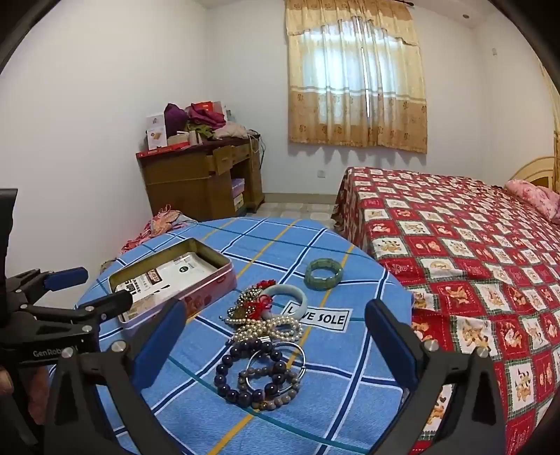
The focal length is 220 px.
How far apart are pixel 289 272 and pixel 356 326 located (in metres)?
0.16

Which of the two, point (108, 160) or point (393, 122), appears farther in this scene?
point (393, 122)

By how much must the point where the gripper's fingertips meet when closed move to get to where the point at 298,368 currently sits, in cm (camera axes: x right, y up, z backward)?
(2.6, -10.7, -7.6)

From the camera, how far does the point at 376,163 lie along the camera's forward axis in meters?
2.01

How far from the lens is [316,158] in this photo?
2.15 meters

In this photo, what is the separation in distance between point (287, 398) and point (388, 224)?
0.51 meters

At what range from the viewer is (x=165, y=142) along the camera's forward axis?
1.25m

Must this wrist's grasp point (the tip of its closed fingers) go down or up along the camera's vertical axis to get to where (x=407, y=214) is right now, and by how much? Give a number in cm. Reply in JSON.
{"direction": "up", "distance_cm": 10.9}

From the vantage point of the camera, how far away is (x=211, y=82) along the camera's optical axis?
1903 millimetres

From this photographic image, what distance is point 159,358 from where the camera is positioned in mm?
72

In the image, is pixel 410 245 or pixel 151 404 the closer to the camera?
pixel 151 404

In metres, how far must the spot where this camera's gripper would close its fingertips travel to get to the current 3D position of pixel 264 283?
0.21

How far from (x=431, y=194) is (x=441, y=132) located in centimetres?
163.1

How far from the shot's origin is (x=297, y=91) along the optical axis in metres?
1.78

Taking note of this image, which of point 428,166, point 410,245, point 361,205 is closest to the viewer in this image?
point 410,245

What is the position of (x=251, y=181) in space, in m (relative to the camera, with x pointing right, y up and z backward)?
(-0.215, 0.564, -2.071)

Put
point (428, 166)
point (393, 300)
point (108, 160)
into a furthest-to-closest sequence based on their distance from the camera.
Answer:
1. point (428, 166)
2. point (108, 160)
3. point (393, 300)

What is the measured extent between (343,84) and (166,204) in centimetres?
195.1

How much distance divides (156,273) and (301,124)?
2060 mm

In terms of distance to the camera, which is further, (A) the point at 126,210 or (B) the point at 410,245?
(A) the point at 126,210

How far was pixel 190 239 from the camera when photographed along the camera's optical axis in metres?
0.42

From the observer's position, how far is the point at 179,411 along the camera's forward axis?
0.498 feet

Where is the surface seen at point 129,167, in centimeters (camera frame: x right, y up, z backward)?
(-99.7, 49.2, -118.7)

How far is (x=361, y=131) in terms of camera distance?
71.82 inches

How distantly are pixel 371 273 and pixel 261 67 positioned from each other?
93.18 inches

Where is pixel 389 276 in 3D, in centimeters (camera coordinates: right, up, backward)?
(18.6, -6.0, -30.7)

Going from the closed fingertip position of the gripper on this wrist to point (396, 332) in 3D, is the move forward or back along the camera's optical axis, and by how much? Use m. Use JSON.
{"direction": "back", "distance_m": 0.055}
